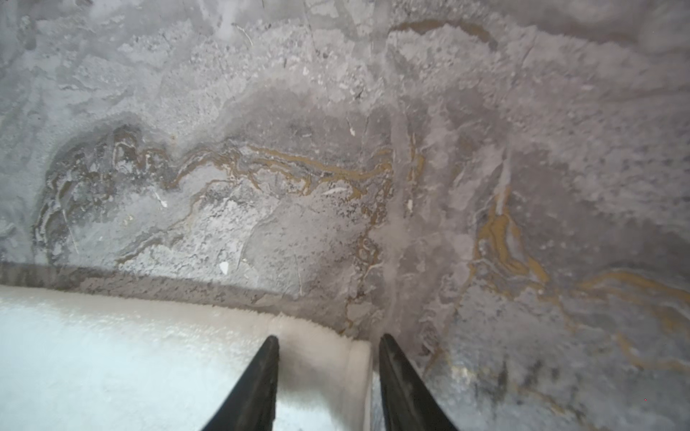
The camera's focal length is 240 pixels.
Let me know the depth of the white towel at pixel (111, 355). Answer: 5.0 in
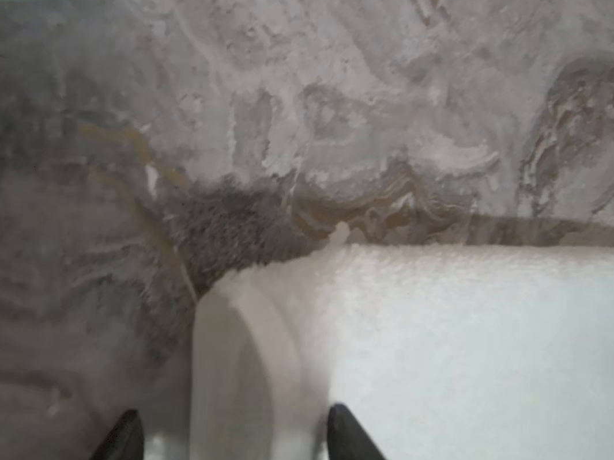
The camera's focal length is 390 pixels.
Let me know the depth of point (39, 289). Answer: 3.0 in
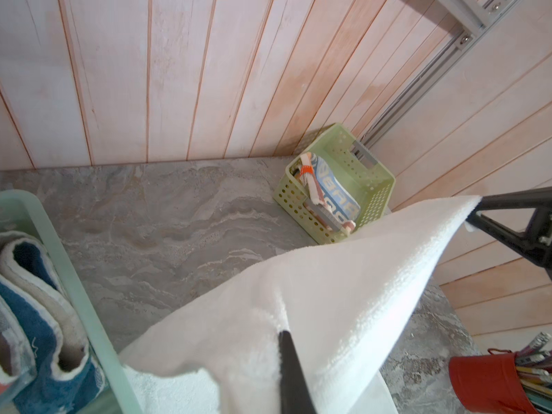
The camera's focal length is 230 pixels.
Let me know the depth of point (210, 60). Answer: 12.9 in
